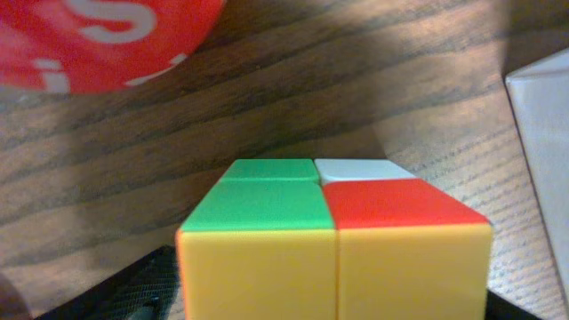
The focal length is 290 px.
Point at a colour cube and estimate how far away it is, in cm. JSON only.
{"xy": [326, 239], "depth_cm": 4.3}
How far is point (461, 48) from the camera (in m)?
0.09
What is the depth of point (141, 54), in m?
0.05
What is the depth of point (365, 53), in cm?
8.6
